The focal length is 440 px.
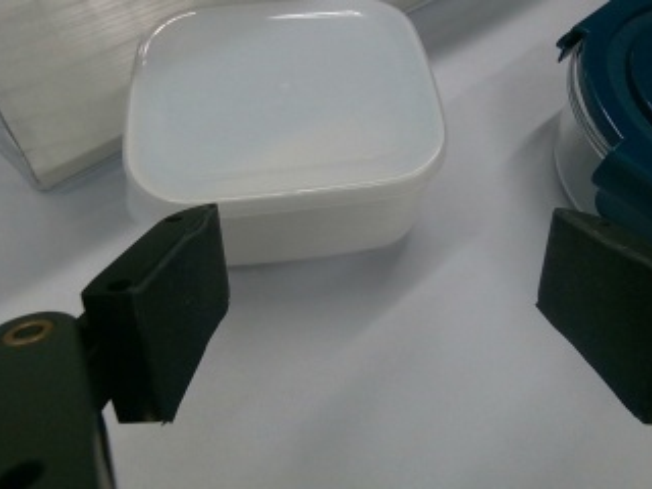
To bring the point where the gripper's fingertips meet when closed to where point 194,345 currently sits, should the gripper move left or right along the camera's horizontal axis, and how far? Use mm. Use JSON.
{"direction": "left", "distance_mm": 44}

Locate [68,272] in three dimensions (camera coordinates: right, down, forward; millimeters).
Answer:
(-119, 13, 211)

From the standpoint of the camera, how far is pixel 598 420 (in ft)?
0.57

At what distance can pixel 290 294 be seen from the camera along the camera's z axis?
0.667ft

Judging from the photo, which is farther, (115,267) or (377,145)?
(377,145)

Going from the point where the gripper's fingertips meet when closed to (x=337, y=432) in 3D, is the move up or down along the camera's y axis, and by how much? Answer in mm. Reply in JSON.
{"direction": "down", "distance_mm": 68}

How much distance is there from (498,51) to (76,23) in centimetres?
26.6

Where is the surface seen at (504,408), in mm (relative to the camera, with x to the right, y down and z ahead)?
(74, 68, 177)

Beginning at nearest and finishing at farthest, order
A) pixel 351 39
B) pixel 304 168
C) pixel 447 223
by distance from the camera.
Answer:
pixel 304 168 < pixel 351 39 < pixel 447 223

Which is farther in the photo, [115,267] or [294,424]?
[294,424]

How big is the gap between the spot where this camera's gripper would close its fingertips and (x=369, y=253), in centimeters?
10.1

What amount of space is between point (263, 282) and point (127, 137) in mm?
82

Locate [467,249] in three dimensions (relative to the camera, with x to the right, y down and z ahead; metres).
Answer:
(0.070, 0.002, 0.213)

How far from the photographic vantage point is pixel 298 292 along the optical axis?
0.668 ft

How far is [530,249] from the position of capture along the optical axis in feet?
0.70

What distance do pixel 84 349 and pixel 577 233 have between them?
0.10 metres

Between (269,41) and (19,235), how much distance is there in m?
0.15

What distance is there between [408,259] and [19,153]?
7.87 inches

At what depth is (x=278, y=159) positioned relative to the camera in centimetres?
16.4

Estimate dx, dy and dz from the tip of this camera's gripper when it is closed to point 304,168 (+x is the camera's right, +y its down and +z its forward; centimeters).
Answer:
(-2.5, -3.4, 5.0)

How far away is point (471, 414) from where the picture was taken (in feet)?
0.58

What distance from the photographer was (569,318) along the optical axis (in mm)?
93

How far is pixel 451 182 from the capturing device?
0.23 metres

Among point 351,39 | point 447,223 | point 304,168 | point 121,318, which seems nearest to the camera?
point 121,318

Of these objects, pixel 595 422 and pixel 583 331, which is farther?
pixel 595 422

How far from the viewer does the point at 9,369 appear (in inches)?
2.53

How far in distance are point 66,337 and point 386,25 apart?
18.3 centimetres
